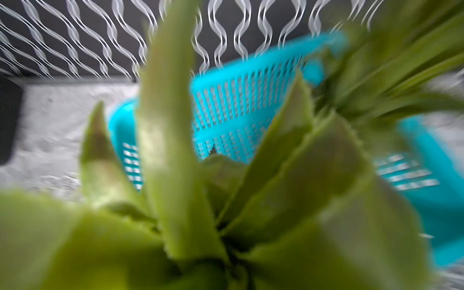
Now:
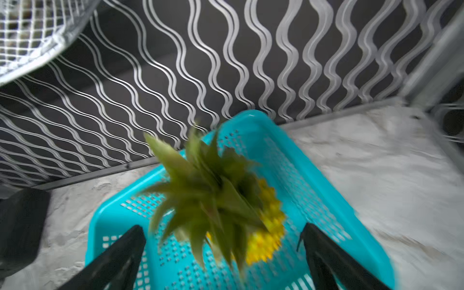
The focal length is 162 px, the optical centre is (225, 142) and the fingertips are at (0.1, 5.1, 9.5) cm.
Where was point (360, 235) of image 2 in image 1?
[452, 180]
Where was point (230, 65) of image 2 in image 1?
out of view
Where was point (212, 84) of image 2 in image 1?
out of view
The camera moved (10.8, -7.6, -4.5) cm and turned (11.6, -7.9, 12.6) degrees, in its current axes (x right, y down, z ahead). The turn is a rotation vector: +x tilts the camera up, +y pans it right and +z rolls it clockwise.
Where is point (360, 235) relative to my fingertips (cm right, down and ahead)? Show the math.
In image 1: (452, 180)
Lens distortion: small
Without the rotation = (452, 180) rotated by (-11.6, 7.9, -12.6) degrees = (557, 160)
Shift in x = 557 - 360 = 197 px
Pixels from centre = 557 - 225 = 332 px
Depth = (focal length × move right - pixels from centre × move ahead) / shift = (162 × 10.8 - 332 × (-4.5)) / 197 = (1749.6 - (-1494)) / 197 = 3243.6 / 197 = 16.5 cm
Right of the camera ≈ 13.8 cm
Down from the camera ≈ 8.9 cm
From the fingertips = (right, down, depth) - fingertips = (13.8, 8.9, 16.5) - (0.1, 5.1, 9.5) = (13.7, 3.8, 7.0) cm
If I closed now, would that point be between the fingertips? no
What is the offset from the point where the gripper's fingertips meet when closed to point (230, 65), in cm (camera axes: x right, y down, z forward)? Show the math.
In image 1: out of view, so can't triangulate
Depth ≈ 28.7 cm
Right of the camera ≈ 0.9 cm
Down from the camera ≈ -12.6 cm
From the fingertips = (right, down, depth) - fingertips = (0.9, -12.6, 28.7) - (0.1, 5.1, 9.5) = (0.8, -17.7, 19.2) cm
If I closed now, would that point be between the fingertips? no
